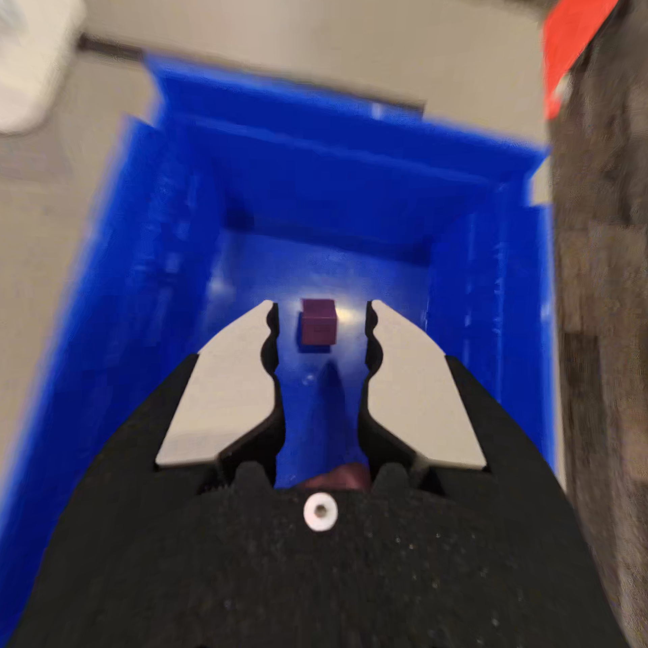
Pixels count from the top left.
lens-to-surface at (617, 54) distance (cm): 136
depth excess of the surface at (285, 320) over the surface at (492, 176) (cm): 5
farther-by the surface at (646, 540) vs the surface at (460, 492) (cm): 87
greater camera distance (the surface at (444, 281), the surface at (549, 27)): surface at (549, 27)
